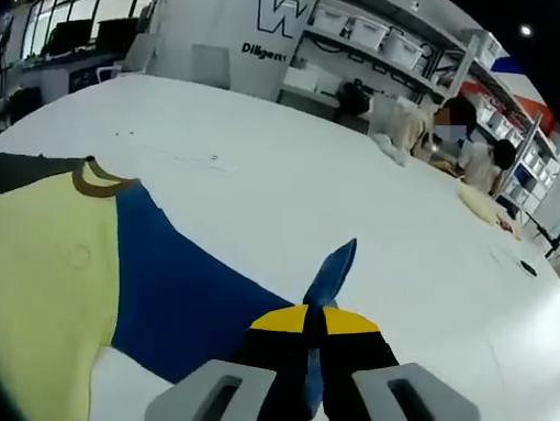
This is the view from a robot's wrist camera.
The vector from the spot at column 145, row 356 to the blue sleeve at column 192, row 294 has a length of 7.9 cm.
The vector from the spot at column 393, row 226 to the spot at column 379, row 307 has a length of 19.6 cm.
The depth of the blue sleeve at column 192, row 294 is 19.9 cm.
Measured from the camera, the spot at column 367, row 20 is 128.5 cm away.
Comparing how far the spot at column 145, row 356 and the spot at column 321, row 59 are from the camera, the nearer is the spot at column 145, row 356.
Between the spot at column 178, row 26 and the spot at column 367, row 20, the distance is 184.6 cm.
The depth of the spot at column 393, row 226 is 39.3 cm.
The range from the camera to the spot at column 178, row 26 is 166.7 cm.
